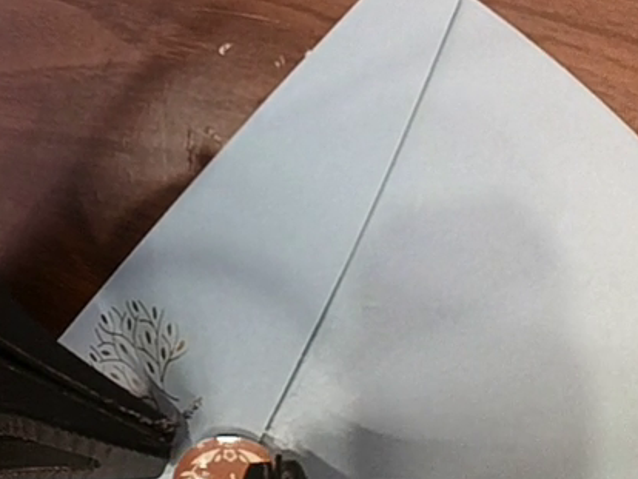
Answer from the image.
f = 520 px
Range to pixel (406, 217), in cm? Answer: 9.9 centimetres.
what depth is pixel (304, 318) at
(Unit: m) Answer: 0.104 metres.
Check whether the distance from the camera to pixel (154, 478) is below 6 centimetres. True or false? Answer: False.
